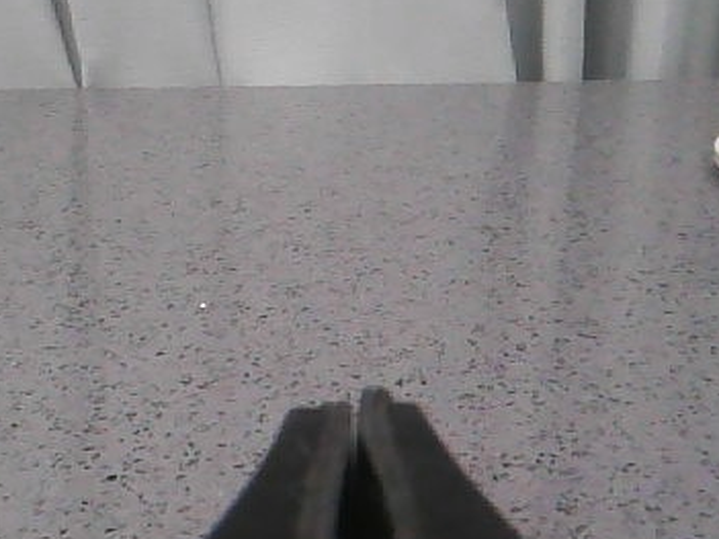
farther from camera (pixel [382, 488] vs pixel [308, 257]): Pixel [308, 257]
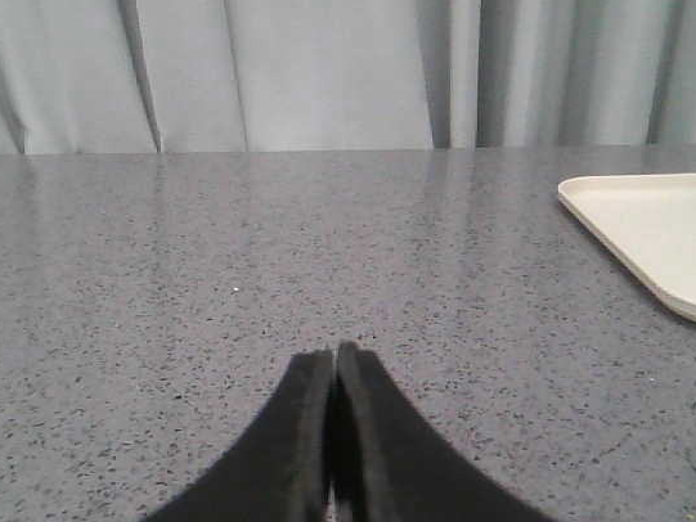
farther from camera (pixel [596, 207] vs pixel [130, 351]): Pixel [596, 207]
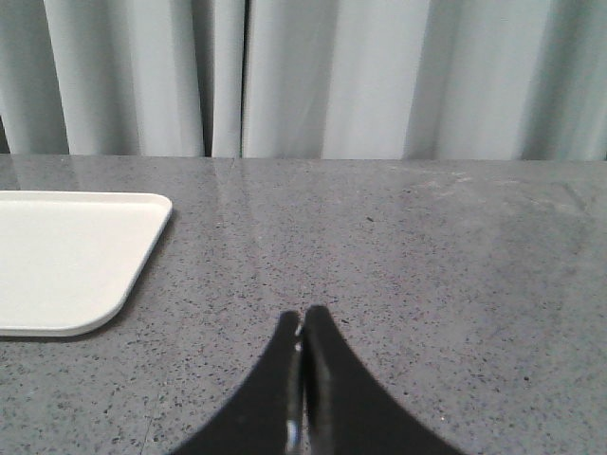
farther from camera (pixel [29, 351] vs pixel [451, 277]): Pixel [451, 277]
